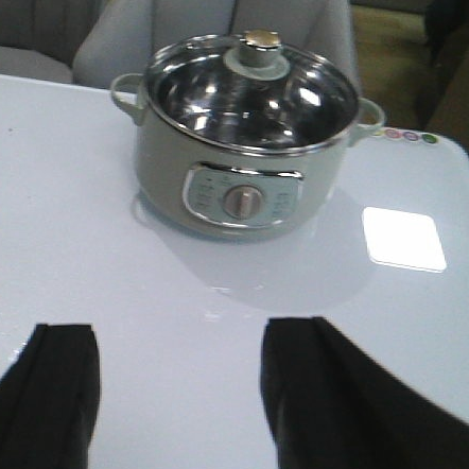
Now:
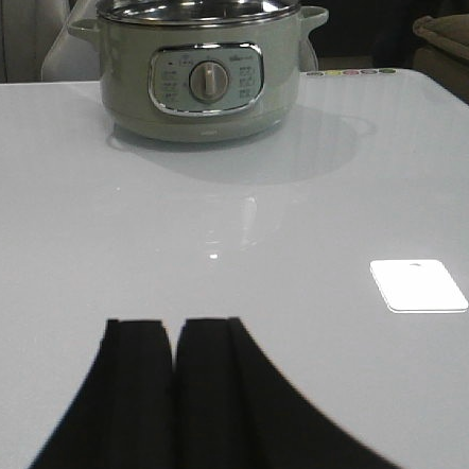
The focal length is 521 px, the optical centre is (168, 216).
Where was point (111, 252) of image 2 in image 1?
[121, 394]
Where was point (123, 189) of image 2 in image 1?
[140, 294]
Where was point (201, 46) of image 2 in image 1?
[242, 170]
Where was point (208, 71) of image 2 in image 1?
[245, 194]
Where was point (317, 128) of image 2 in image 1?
[342, 229]
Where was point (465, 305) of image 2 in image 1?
out of view
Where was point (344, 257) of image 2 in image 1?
hidden
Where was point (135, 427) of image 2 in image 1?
on the gripper
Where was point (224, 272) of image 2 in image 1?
[222, 447]
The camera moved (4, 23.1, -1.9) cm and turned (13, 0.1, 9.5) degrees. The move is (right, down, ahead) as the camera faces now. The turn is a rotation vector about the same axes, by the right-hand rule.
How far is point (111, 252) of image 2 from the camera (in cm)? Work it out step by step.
Same point in image 1: (121, 394)
Lens distortion: small
Corrected for the turn = (121, 394) rotated by (-13, -0.1, -9.5) degrees = (159, 546)
Disparity in y = 546 - 252 = 294 px
Pixels from centre = 546 - 216 = 330 px
Depth = (focal length · move down - pixels from centre · move ahead) / disparity = (521 · 23.1 - 330 · (-1.9)) / 294 = (12035.1 - (-627)) / 294 = 12662.1 / 294 = 43.1 cm
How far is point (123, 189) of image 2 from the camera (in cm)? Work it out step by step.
Same point in image 1: (140, 294)
Lens distortion: small
Corrected for the turn = (140, 294) rotated by (-13, -0.1, -9.5) degrees = (162, 425)
Disparity in y = 425 - 189 = 236 px
Pixels from centre = 425 - 216 = 209 px
Depth = (focal length · move down - pixels from centre · move ahead) / disparity = (521 · 23.1 - 209 · (-1.9)) / 236 = (12035.1 - (-397.1)) / 236 = 12432.2 / 236 = 52.7 cm
